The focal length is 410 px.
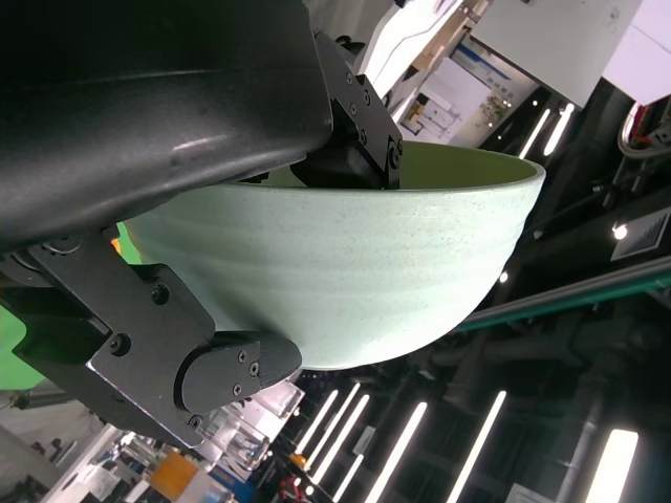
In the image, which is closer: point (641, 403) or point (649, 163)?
point (641, 403)

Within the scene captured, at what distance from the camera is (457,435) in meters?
4.82

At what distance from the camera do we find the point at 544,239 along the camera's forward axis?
5.17 metres

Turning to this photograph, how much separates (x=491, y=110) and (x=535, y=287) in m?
2.79

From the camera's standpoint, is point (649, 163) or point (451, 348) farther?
point (451, 348)

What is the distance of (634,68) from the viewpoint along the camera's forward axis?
1.86 meters

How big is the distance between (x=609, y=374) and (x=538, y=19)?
321.6 cm

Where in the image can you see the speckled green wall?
(346, 271)

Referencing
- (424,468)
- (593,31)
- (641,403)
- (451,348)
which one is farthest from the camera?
(451,348)

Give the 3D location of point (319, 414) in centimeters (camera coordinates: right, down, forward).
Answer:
(-37.4, 263.3, 664.9)

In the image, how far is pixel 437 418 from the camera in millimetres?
5321

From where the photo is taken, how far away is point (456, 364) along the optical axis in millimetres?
5600

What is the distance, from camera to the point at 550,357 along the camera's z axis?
4.20 m

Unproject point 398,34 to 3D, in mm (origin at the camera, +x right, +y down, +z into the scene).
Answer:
(150, -579, 1082)

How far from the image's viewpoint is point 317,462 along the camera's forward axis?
20.878 ft

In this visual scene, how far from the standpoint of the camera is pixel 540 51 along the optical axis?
1079mm

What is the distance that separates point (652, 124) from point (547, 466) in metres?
4.00

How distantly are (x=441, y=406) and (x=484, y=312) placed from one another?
1.35m
